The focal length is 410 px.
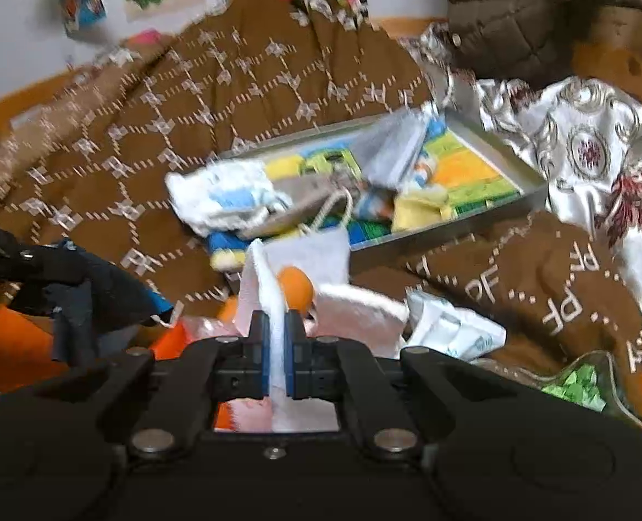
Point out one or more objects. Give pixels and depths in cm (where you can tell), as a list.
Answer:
- shiny white flowered cover (610, 156): 44.6 cm
- shallow tray (505, 151)
- white sock (265, 287)

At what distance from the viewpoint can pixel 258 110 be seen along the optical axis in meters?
0.624

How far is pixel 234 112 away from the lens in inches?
24.33

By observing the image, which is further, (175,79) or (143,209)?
(175,79)

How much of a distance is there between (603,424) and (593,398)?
0.639 feet

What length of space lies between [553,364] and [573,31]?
2.100ft

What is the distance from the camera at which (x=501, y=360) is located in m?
0.262

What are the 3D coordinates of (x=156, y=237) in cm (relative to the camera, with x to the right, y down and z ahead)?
(-18.0, -2.4, 42.4)

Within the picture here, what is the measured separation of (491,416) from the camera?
0.064 m

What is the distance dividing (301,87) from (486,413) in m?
0.672

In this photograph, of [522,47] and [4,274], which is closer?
[4,274]

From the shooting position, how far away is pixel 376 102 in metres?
0.633

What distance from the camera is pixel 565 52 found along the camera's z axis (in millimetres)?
574

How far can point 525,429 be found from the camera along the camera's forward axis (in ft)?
0.194

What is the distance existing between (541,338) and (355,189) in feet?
0.863

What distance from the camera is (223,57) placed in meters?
0.709

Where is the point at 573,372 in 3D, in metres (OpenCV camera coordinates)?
(0.166, 0.073, 0.224)

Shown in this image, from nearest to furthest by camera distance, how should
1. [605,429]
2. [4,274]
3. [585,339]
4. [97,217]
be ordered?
[605,429] → [4,274] → [585,339] → [97,217]
